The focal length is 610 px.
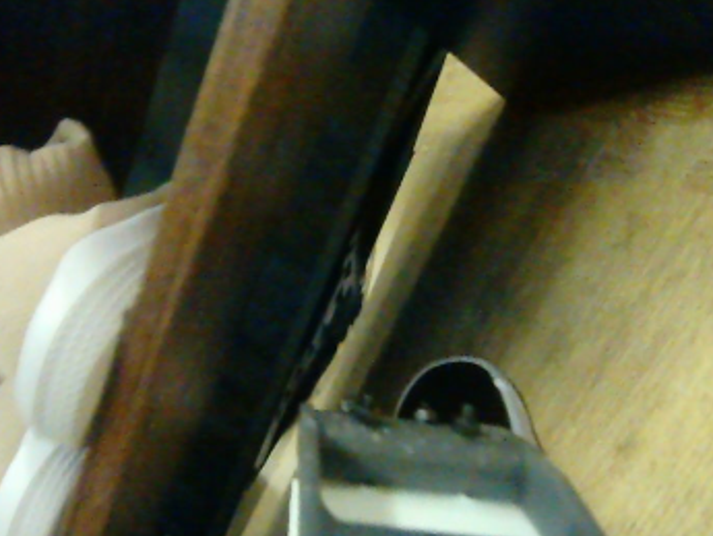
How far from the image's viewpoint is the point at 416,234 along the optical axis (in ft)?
1.466

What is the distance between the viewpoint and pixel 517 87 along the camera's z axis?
0.340 m

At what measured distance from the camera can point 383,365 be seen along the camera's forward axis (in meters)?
0.382

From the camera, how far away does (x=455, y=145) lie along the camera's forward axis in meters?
0.462

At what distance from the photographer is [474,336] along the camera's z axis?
0.266 meters

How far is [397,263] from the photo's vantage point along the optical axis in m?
0.461
